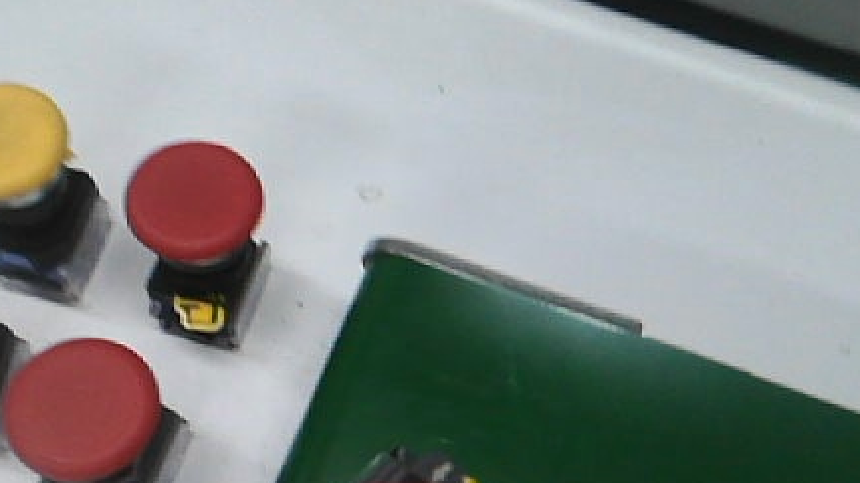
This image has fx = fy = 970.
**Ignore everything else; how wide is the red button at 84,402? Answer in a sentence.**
My estimate is 1.5 in.

